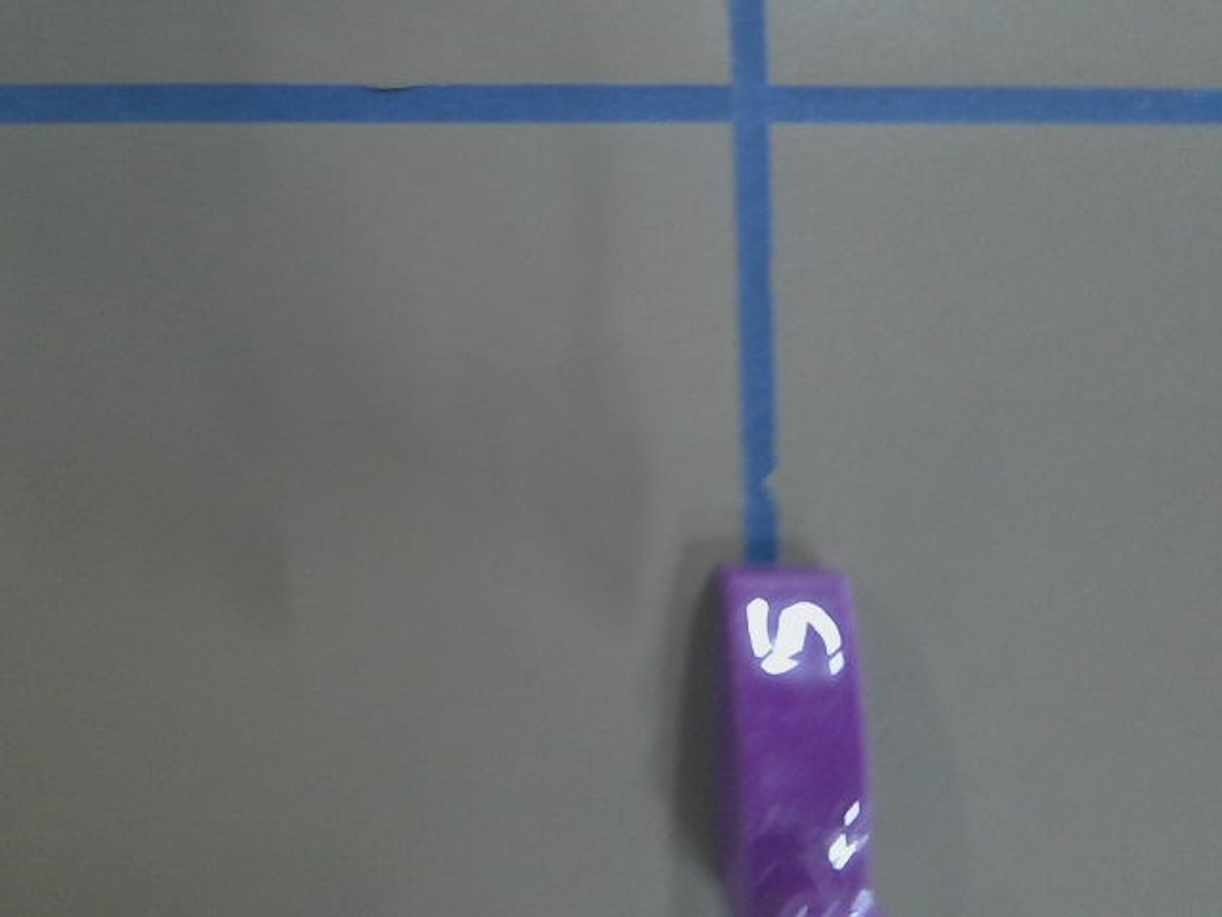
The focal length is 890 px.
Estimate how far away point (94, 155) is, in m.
0.231
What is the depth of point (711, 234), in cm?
24.1
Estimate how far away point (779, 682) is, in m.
0.221
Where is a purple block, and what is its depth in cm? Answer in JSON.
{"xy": [795, 826], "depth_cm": 21.8}
